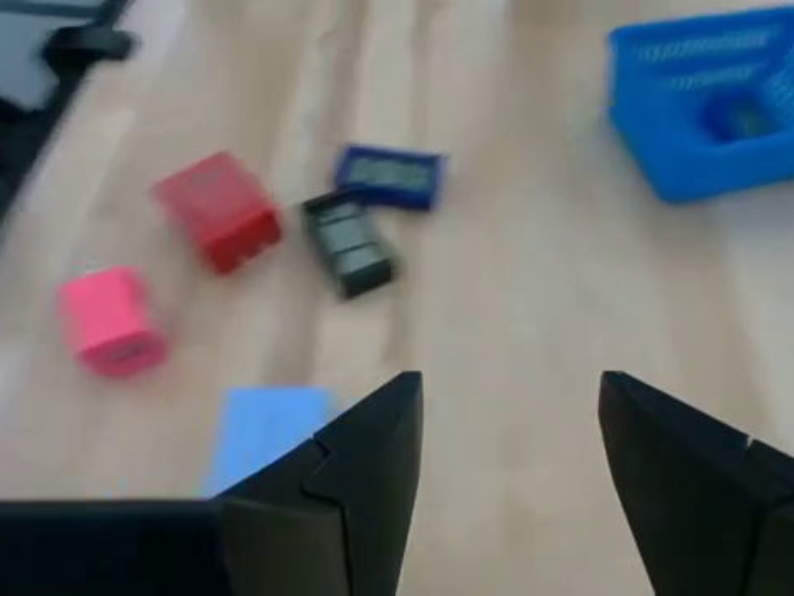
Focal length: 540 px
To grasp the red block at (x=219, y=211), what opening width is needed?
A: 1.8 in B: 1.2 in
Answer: A
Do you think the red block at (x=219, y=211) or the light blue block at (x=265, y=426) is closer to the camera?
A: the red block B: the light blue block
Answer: B
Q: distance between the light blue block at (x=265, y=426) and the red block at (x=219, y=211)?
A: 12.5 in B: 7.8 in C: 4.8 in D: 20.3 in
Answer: C
